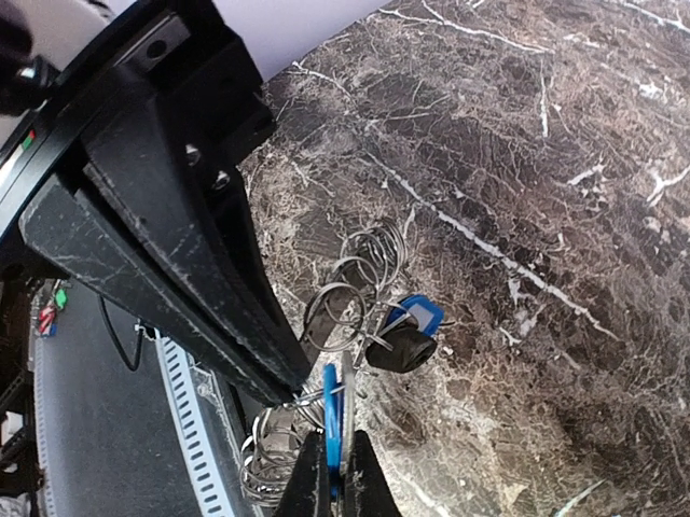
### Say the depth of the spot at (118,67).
6.8 centimetres

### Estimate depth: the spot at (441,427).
23.1 centimetres

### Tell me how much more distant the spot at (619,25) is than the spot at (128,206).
21.8 centimetres

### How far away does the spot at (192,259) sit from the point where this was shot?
7.4 centimetres

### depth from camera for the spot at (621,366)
19.0 centimetres

